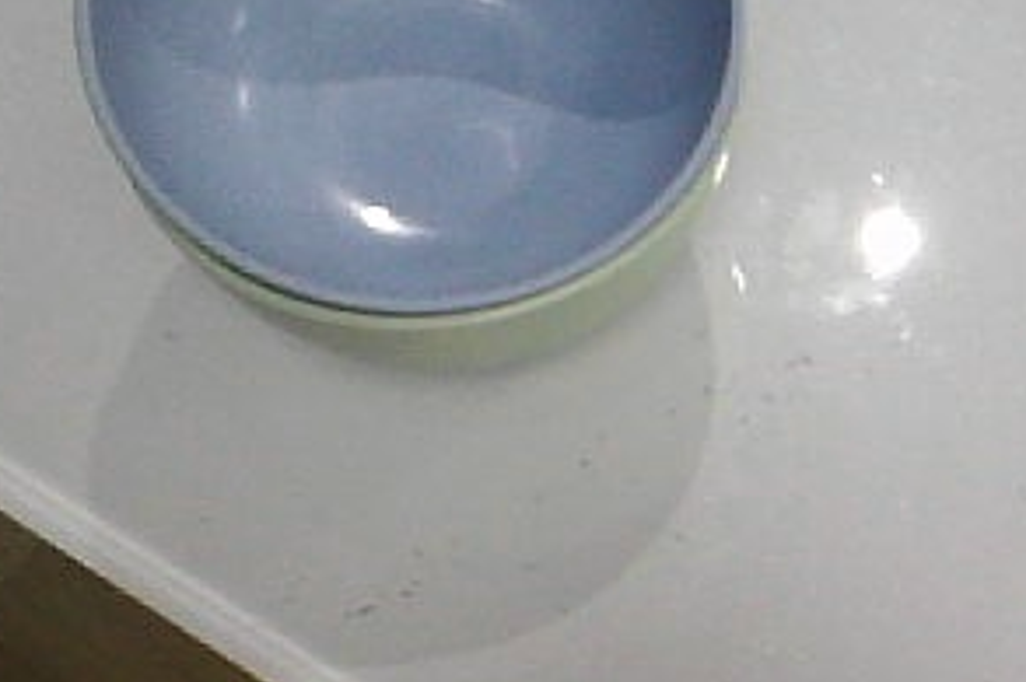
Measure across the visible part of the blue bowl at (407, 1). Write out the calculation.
Actual size ≈ 13.5 cm
Opposite edges: (78, 22), (737, 22)
Size in pixels = 737 − 78 = 659 px
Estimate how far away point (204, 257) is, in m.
0.350
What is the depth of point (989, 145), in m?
0.431
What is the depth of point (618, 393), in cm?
39.9
